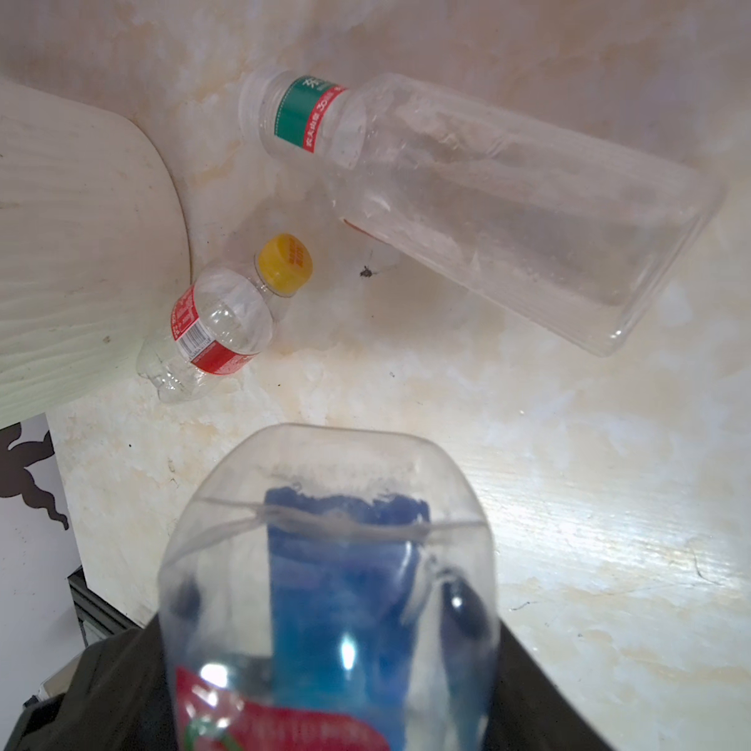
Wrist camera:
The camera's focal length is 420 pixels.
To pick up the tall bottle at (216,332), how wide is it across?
5.8 cm
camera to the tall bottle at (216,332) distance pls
25.6 cm
